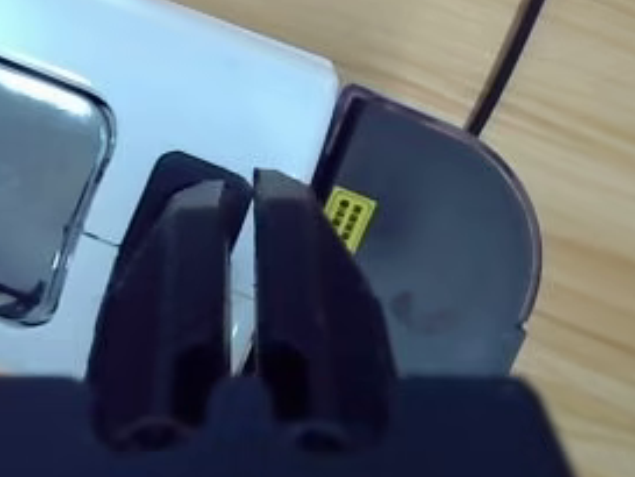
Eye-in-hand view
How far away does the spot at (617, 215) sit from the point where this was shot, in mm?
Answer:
Its depth is about 368 mm.
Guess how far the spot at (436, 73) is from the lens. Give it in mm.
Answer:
351 mm.
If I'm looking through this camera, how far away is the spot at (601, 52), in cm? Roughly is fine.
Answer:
About 36 cm from the camera.
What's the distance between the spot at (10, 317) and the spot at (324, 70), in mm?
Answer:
~90 mm
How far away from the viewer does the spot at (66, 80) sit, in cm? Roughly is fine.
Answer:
It's 13 cm away.
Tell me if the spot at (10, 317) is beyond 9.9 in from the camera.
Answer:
No
